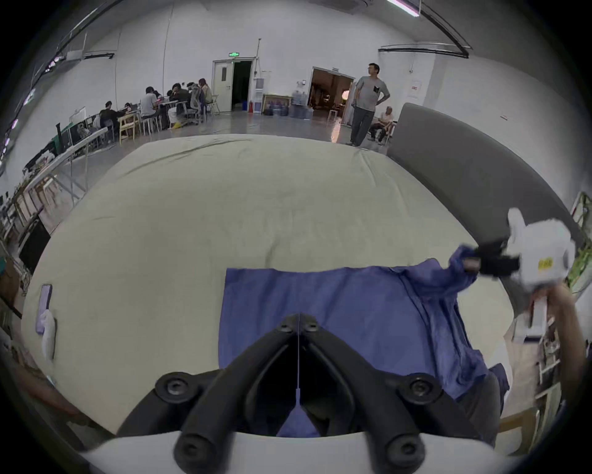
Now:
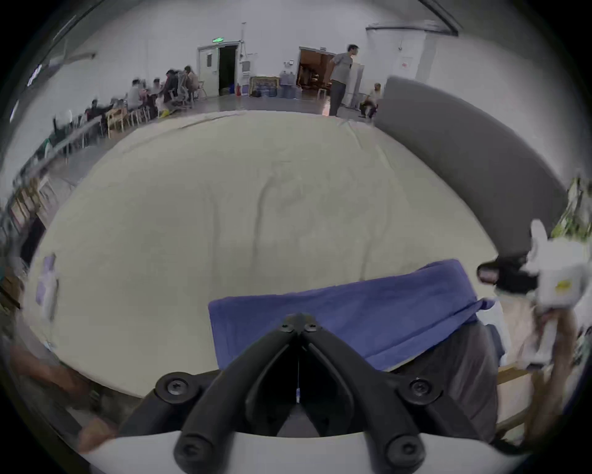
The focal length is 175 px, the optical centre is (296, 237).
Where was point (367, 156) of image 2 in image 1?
[383, 198]
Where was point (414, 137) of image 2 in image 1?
[429, 171]
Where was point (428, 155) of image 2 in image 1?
[442, 192]
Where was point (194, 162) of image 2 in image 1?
[193, 202]
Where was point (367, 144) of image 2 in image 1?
[382, 181]
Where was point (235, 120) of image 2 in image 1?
[242, 147]
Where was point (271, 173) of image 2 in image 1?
[277, 227]
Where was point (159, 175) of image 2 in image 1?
[154, 215]
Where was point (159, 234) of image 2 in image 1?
[152, 299]
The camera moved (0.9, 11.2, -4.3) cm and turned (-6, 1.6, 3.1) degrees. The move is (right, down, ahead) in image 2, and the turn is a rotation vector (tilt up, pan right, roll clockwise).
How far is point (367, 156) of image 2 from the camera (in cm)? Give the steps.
Same point in image 1: (383, 198)
Lens distortion: too large to triangulate
Depth ≈ 67.5 cm
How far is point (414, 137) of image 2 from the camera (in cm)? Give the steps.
Same point in image 1: (429, 171)
Lens distortion: too large to triangulate
Depth ≈ 86.9 cm
